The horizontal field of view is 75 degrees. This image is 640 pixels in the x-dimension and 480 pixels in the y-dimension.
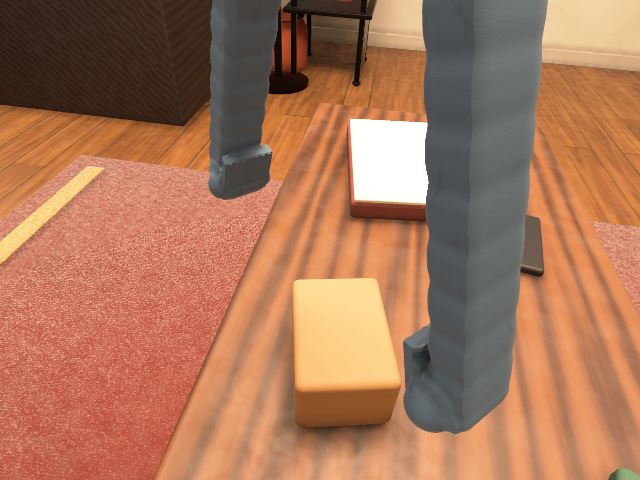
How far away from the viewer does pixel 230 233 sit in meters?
1.323

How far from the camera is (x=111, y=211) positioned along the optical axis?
4.534ft

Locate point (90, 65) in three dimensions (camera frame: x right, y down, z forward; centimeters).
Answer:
(-97.6, -74.2, 177.7)

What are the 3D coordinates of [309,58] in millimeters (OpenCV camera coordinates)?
(-68, -1171, 2697)

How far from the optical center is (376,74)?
252.4 centimetres

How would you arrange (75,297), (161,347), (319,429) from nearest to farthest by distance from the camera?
(319,429)
(161,347)
(75,297)

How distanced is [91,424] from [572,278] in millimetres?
925

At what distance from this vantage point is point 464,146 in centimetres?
12.4

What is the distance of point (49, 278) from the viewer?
3.762 ft

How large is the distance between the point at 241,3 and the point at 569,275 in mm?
598

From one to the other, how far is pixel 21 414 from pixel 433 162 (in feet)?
3.437

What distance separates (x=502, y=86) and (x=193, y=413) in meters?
0.427

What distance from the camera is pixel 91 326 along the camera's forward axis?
1.033 m

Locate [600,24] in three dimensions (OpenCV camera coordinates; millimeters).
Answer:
(1798, -1381, 2680)

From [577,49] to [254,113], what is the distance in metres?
3.289

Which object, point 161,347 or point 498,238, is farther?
point 161,347

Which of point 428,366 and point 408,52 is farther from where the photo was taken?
point 408,52

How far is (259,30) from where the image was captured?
0.757 feet

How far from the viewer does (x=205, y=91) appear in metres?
2.069

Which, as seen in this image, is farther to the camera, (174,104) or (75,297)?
(174,104)

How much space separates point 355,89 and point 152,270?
1615 mm

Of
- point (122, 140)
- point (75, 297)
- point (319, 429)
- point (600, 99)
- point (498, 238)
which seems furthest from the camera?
point (600, 99)

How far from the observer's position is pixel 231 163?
0.290 m
